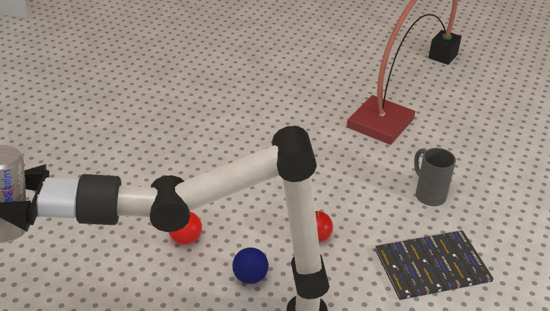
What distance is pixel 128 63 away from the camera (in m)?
1.847

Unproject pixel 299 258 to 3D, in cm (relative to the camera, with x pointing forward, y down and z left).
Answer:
(107.7, 16.3, -3.8)

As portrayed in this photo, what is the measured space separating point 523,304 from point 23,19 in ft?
5.196

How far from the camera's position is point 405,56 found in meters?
1.905

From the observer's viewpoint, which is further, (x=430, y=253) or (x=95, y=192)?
(x=430, y=253)

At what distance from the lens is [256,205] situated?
1.430 meters

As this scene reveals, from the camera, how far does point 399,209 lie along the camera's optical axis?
1429 mm

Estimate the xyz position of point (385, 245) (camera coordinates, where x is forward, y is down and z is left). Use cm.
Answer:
(133.5, 17.7, -21.6)

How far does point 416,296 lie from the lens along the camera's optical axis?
125.1cm

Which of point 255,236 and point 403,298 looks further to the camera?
point 255,236

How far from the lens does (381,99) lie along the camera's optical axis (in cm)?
162.1

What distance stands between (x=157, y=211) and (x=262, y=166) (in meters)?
0.155

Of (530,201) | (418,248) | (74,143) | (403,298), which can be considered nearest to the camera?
(403,298)

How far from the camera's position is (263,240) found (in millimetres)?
1353

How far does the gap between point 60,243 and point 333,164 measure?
60.6 cm

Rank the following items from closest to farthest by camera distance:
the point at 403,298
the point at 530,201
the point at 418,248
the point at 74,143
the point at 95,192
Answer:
the point at 95,192, the point at 403,298, the point at 418,248, the point at 530,201, the point at 74,143

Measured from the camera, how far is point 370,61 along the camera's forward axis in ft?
6.169

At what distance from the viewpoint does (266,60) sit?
1873 millimetres

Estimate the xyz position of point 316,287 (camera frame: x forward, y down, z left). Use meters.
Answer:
(1.105, 0.215, -0.067)

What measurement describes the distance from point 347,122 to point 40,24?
0.986 metres

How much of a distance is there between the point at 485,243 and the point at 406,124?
390 mm

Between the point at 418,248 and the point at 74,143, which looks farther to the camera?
the point at 74,143

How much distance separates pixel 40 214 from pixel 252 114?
2.720 ft
